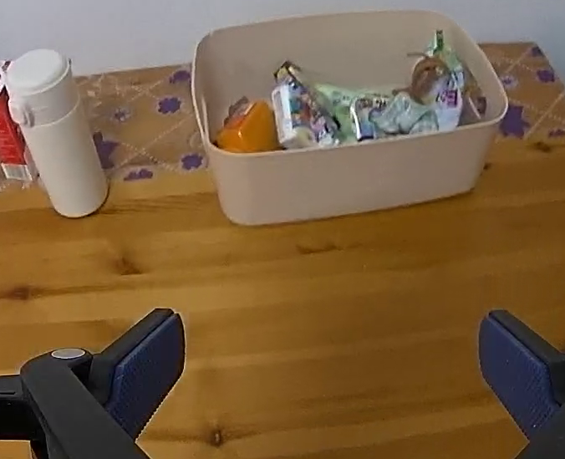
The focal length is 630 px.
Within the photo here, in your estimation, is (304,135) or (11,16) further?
(11,16)

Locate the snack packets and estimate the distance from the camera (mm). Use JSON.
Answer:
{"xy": [378, 114], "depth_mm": 619}

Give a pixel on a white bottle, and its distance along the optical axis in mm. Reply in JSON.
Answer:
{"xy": [60, 135], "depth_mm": 549}

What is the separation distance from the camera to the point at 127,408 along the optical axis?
0.104m

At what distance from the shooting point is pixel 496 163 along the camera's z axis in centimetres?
67.3

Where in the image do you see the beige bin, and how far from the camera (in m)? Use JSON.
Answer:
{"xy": [348, 176], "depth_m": 0.578}

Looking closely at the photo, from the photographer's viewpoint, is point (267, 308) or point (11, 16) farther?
point (11, 16)

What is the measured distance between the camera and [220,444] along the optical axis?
0.483 meters

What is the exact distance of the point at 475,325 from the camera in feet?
1.806

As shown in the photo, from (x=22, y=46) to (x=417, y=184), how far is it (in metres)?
0.543

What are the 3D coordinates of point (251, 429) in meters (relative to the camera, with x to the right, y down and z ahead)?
(-0.027, 0.165, 0.492)

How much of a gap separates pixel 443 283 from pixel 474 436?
15.4 centimetres

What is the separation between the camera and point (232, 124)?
0.616 meters

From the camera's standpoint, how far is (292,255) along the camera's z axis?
59.6cm

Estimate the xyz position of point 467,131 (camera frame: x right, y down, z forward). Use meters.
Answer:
(0.169, -0.088, 0.543)

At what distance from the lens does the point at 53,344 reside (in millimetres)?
529

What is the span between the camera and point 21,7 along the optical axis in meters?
0.705

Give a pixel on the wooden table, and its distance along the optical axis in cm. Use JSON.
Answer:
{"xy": [336, 277], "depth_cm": 58.1}

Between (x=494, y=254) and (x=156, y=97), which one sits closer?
(x=494, y=254)

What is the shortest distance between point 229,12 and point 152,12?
0.324 ft

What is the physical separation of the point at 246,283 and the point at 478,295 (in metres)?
0.220
